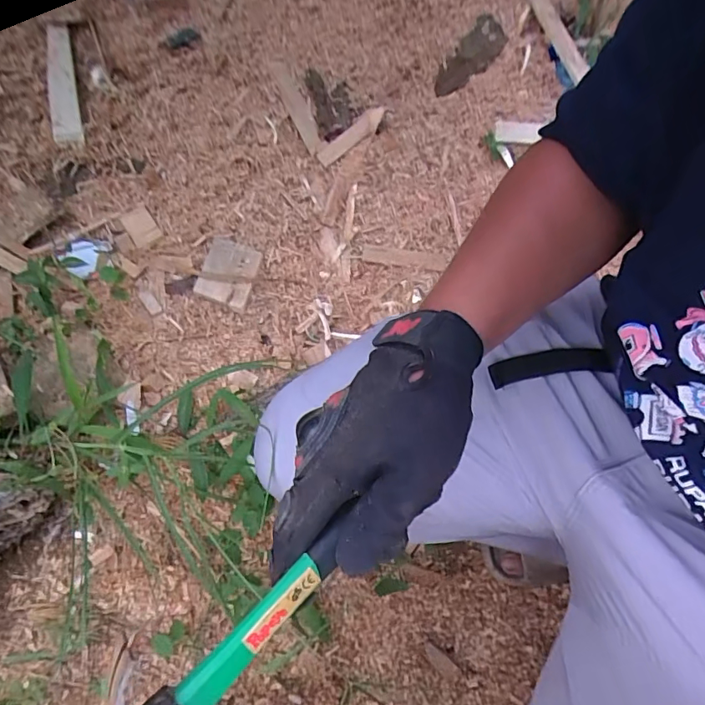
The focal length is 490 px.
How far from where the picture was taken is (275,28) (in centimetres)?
106.4

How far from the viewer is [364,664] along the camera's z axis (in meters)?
0.635

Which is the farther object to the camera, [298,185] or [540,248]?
[298,185]

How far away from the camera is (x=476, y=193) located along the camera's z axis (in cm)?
95.3

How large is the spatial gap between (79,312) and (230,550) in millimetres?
441

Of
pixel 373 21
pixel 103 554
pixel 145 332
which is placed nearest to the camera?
pixel 103 554

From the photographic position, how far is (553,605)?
672 mm

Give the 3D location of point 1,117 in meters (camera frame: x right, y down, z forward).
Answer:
(-0.649, -0.434, 0.884)

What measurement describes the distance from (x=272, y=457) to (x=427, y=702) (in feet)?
1.297

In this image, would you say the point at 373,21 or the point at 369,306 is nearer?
the point at 369,306

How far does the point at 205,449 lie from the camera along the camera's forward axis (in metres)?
0.720

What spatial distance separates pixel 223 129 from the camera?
0.909m

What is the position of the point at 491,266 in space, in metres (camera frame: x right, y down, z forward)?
(0.088, -0.054, 0.315)

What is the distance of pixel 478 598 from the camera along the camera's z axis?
27.00 inches

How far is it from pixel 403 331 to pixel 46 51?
1.049 metres

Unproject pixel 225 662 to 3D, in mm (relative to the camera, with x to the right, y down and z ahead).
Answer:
(-65, 159, 242)

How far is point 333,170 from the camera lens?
878mm

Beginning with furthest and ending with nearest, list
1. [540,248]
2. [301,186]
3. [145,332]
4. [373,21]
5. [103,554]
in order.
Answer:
1. [373,21]
2. [301,186]
3. [145,332]
4. [103,554]
5. [540,248]

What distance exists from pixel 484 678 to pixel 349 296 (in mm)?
592

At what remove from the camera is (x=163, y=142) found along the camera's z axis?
90.1cm

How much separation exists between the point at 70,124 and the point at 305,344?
0.565 m

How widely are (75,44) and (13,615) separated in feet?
3.305
